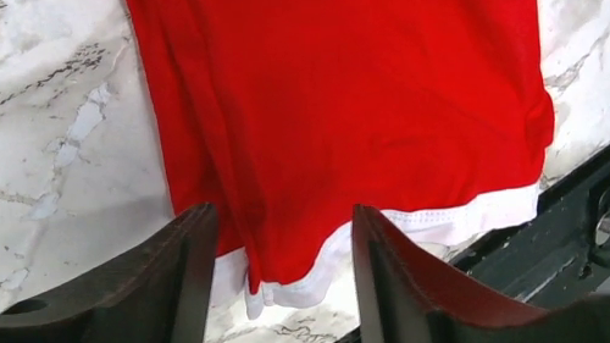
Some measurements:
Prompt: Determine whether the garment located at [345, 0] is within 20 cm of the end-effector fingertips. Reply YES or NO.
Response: YES

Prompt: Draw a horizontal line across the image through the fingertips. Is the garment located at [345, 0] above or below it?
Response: above

